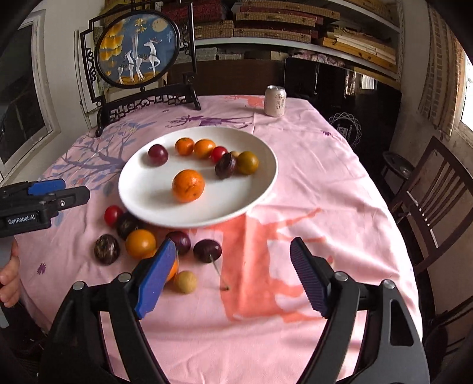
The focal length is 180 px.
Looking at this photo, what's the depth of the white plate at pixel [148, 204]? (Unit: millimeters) The camera is 247 millimeters from the white plate at pixel [148, 204].
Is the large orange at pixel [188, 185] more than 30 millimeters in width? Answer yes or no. yes
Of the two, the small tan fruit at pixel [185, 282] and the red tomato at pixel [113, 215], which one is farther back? The red tomato is more distant.
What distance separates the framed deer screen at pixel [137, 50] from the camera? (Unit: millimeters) 407 millimeters.
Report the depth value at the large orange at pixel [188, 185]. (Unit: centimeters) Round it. It's roughly 22 centimeters from the lens.
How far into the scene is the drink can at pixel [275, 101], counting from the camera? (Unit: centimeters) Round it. Roughly 48 centimeters from the viewpoint.
